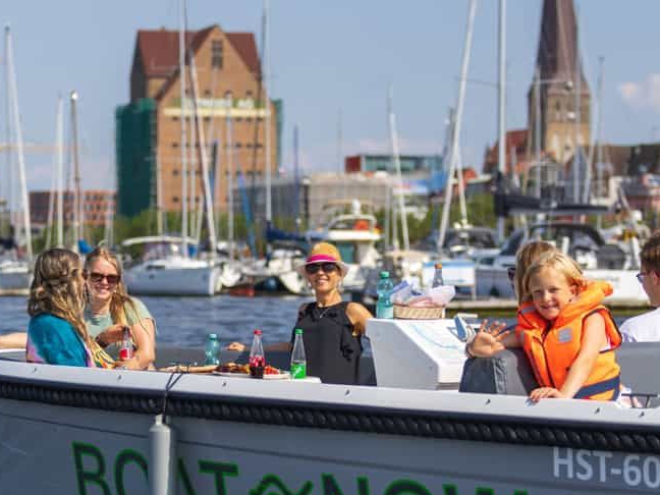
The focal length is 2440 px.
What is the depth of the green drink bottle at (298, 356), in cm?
1020.0
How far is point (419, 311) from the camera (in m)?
10.61
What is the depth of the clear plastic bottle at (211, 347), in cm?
1149.7
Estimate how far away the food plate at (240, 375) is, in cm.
1000.3
